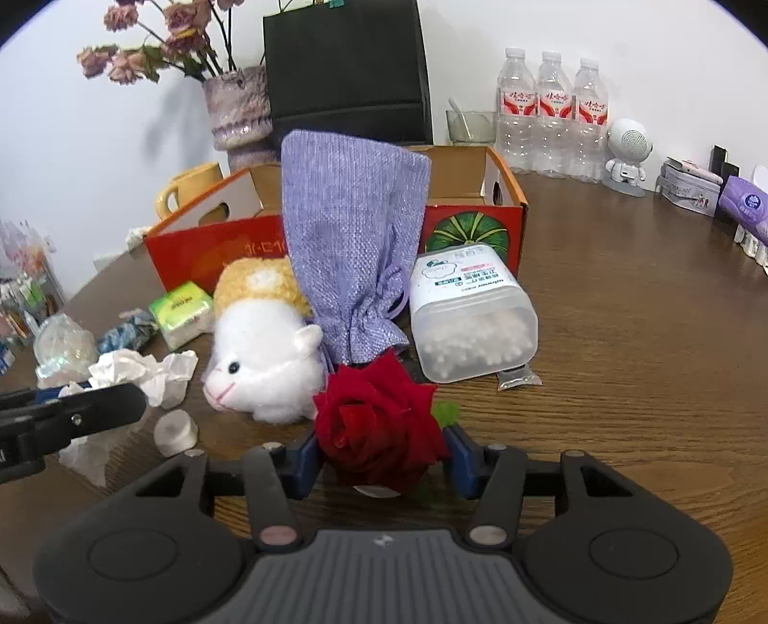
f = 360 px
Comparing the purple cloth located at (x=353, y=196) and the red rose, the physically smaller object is the red rose.
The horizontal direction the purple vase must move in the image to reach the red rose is right.
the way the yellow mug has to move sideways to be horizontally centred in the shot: right.
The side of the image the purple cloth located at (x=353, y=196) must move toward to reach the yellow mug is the left.
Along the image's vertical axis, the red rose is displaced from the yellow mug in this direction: down.
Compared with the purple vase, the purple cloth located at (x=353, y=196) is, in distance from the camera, closer.
